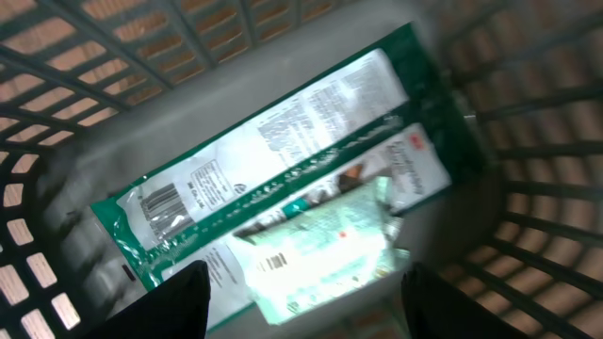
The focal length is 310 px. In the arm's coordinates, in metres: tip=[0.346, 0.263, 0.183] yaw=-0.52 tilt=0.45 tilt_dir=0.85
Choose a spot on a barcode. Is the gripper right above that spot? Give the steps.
Barcode: pixel (166, 215)
Where the gripper would land: (284, 209)
Error right in the image ≈ -0.093 m
Error up in the image ≈ -0.005 m
Image right, in the arm's axes = (cos(yaw), sin(yaw)) = (cos(-0.52), sin(-0.52)) = (0.868, -0.497)
Image up, in the arm's axes = (-sin(yaw), cos(yaw)) = (0.497, 0.868)
Move = error right × image right + error up × image up = -0.093 × (0.868, -0.497) + (-0.005) × (0.497, 0.868) = (-0.083, 0.042) m
Goal = tip + move = (0.346, 0.263) + (-0.083, 0.042) = (0.263, 0.305) m
Distance to move = √((-0.083)² + 0.042²) = 0.093 m
Lined up (within 0.02 m)? 0.093 ≥ 0.02, so no
